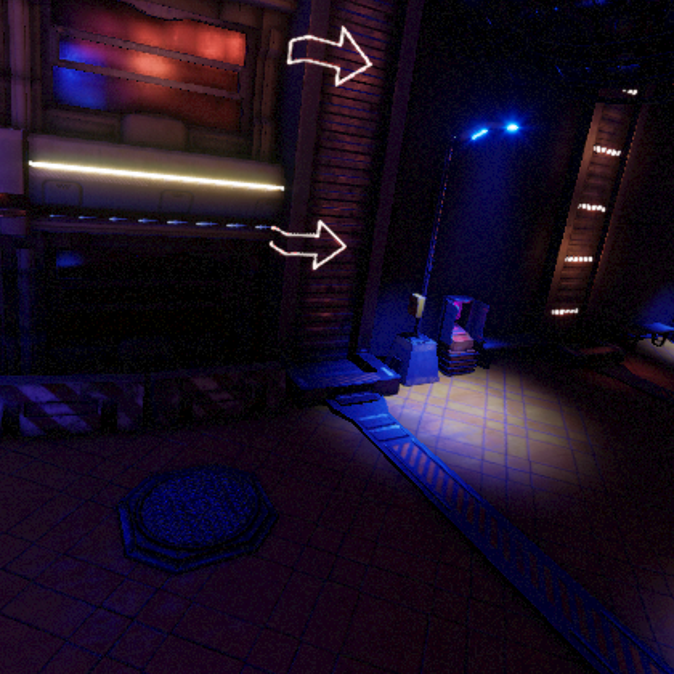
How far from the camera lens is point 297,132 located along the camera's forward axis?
32.9ft

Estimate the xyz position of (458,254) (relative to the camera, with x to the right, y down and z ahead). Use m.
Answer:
(3.33, -2.29, 13.63)

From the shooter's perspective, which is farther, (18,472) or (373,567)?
(18,472)

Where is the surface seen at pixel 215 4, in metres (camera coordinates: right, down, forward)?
(-2.38, -6.63, 9.80)

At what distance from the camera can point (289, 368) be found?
1146cm

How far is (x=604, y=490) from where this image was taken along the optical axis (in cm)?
927

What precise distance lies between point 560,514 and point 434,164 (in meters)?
8.16

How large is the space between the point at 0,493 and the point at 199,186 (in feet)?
19.5

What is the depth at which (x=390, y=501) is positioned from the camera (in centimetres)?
831

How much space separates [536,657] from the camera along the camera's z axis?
6.05 metres

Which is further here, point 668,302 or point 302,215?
point 668,302

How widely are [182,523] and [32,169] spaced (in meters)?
6.27

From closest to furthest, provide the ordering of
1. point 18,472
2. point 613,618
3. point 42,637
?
point 42,637 → point 613,618 → point 18,472

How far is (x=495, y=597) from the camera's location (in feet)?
22.2

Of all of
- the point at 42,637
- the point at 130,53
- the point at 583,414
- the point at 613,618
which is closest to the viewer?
the point at 42,637

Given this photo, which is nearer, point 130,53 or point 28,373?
point 130,53

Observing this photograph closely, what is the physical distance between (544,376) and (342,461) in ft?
24.8

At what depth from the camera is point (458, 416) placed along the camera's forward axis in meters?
11.2

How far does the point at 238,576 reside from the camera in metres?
6.65

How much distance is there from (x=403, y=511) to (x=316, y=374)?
4431mm

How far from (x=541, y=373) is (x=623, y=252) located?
6.35 meters

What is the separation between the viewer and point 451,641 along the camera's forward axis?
20.1 ft

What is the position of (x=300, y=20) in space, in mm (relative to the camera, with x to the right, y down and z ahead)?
(-687, -6244, 9635)
